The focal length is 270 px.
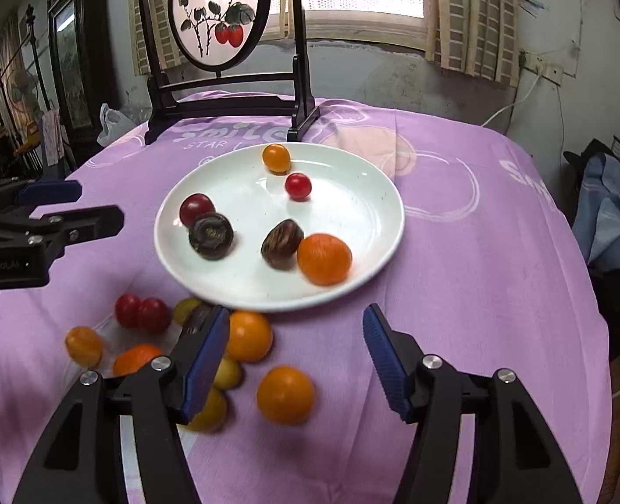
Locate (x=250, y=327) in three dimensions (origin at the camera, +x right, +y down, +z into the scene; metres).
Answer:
(-0.039, 0.050, 0.172)

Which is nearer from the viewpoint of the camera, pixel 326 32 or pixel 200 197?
pixel 200 197

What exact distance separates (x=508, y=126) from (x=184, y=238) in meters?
1.13

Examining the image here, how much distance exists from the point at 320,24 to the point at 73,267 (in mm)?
1074

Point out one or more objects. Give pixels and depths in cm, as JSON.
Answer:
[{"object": "dark brown fruit", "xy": [282, 243], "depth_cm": 21.9}, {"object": "small orange fruit", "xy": [276, 158], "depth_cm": 32.1}, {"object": "cherry tomato", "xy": [298, 186], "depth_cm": 28.8}, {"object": "loose orange fruit", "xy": [285, 394], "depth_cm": 14.2}, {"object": "large orange citrus", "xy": [325, 259], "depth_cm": 20.4}]

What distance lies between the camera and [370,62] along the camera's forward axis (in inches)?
31.79

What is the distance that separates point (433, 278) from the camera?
22.2 centimetres

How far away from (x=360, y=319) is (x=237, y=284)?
0.11m

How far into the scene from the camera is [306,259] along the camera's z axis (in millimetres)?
211

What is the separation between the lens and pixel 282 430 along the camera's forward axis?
14.9 centimetres

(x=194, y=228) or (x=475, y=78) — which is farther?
(x=475, y=78)

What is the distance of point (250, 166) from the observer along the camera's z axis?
34.0 cm

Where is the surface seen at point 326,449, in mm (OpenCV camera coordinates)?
(12, 127, 139)

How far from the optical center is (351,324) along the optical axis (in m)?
0.20

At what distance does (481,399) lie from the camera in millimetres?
63

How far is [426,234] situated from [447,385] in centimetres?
21.4

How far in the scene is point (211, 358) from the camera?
0.09 m

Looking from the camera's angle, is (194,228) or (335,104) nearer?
(194,228)
